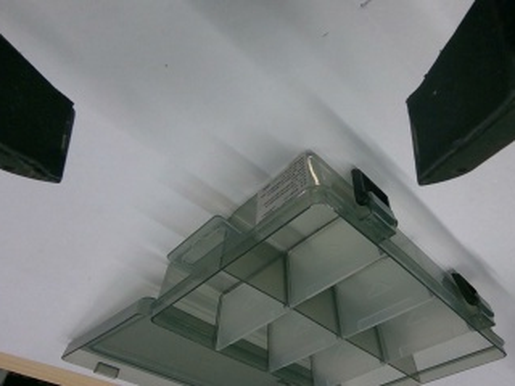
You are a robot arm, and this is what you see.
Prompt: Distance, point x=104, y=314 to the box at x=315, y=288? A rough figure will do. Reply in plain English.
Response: Approximately 18 centimetres.

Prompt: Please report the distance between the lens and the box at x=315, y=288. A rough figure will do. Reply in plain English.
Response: Looks like 19 centimetres.

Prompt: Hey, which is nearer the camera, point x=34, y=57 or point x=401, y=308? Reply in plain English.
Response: Pretty sure it's point x=34, y=57.

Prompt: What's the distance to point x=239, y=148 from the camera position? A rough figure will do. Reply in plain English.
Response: 18 centimetres from the camera.

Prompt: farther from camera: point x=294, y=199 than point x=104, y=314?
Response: no

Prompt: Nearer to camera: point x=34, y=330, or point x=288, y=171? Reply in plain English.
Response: Looks like point x=288, y=171.

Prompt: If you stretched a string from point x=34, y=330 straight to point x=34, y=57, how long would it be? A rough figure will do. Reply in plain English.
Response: Best guess: 23 centimetres.

